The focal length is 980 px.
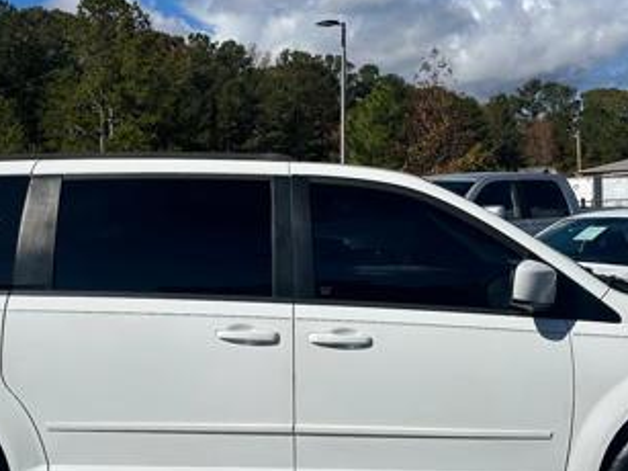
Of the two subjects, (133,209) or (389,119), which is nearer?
(133,209)

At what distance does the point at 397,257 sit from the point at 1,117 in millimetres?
66464

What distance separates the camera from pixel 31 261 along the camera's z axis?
430 cm

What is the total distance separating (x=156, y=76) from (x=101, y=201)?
162ft

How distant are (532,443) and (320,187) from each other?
1.42 m

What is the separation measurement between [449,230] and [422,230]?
0.39 feet

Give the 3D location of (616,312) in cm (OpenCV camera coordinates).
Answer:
(131, 33, 435)

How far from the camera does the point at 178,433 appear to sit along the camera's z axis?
13.7ft

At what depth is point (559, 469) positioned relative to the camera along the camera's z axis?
427cm

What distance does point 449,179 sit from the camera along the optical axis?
14382 mm

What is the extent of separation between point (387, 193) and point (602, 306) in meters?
1.05

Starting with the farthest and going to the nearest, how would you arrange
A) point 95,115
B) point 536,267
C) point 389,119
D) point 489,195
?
point 95,115 → point 389,119 → point 489,195 → point 536,267

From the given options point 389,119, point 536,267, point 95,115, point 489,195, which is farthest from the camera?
point 95,115

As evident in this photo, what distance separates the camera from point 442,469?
4.22m

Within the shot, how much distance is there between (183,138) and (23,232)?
179ft

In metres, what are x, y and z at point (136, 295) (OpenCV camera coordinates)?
(-0.77, 0.26, 4.22)

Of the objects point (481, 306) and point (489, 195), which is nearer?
point (481, 306)

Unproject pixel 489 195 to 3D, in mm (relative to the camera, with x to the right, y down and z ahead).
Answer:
(2475, -575, 13978)

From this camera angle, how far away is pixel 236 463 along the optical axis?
4214 millimetres

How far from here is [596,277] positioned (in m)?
4.57

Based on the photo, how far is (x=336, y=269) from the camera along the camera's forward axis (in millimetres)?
4312

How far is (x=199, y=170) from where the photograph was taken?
4476 millimetres
